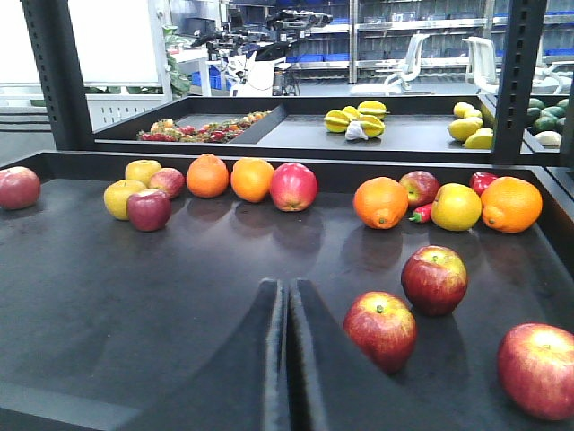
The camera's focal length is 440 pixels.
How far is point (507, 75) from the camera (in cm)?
84.1
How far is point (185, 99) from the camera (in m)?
1.818
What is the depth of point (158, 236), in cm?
82.7
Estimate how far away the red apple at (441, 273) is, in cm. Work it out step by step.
True size ~ 8.1 cm
Edge pixels: (412, 303), (459, 256)
Apparent size = sqrt((459 - 412)**2 + (303 - 256)**2) = 66 px
Depth = focal length * true size / apparent size = 440 * 8.1 / 66 = 54.0 cm
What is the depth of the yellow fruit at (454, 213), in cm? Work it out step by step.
True size ~ 8.0 cm
Edge pixels: (449, 230), (464, 186)
Apparent size = sqrt((464 - 449)**2 + (230 - 186)**2) = 46 px
Depth = focal length * true size / apparent size = 440 * 8.0 / 46 = 76.5 cm
